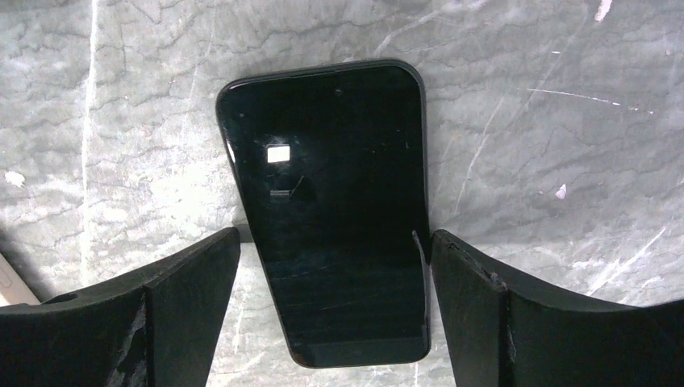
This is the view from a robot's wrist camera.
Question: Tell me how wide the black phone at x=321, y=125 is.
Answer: ~7 centimeters

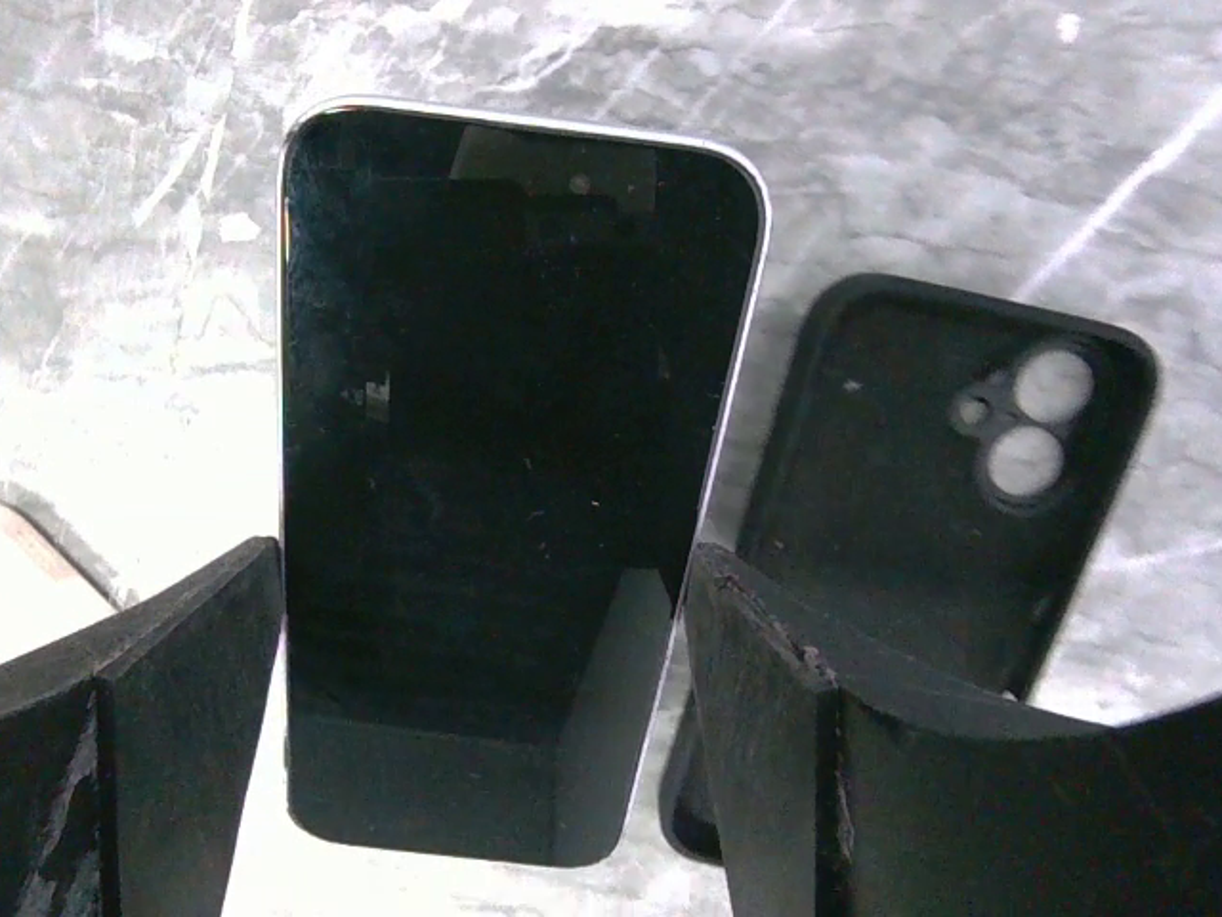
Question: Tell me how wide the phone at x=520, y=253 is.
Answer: ~7 centimeters

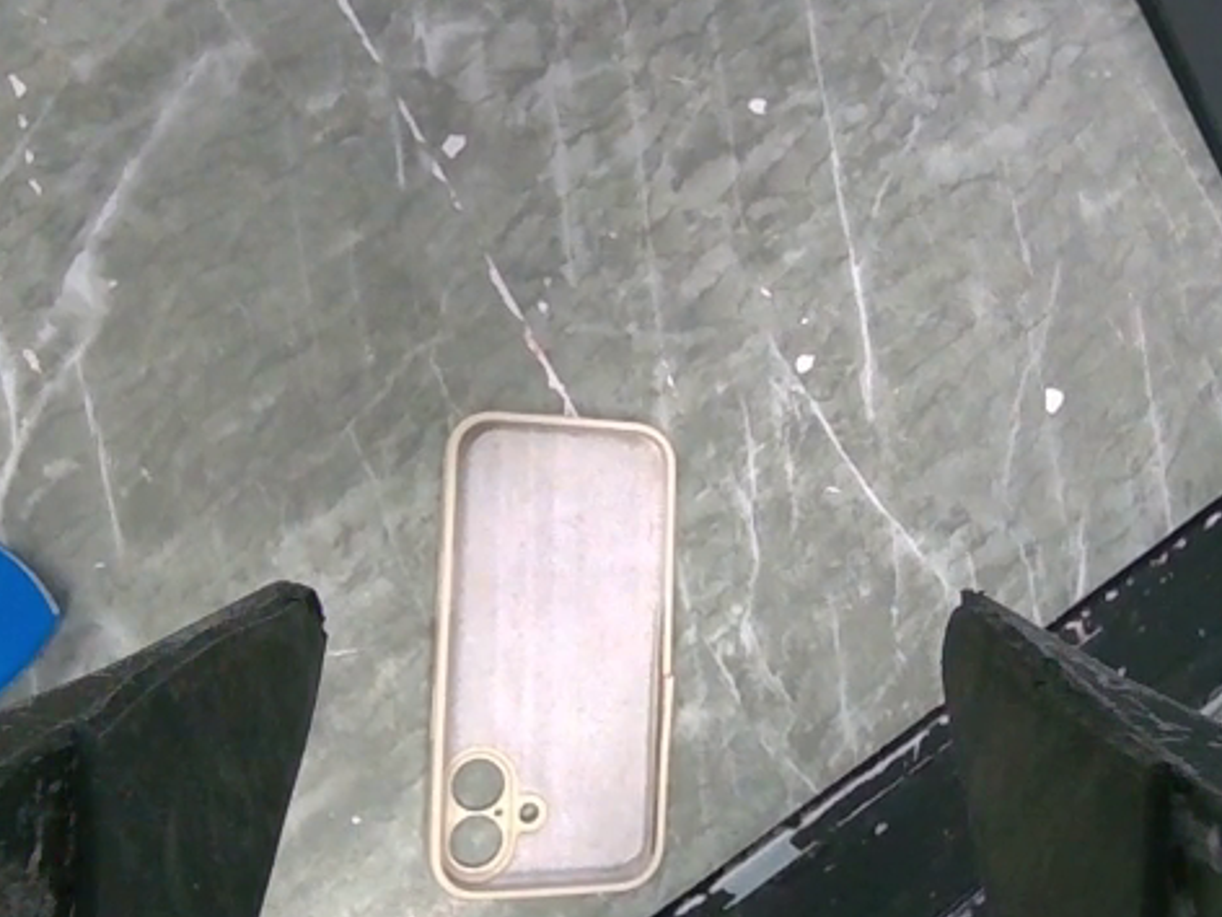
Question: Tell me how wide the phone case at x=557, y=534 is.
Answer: ~8 centimeters

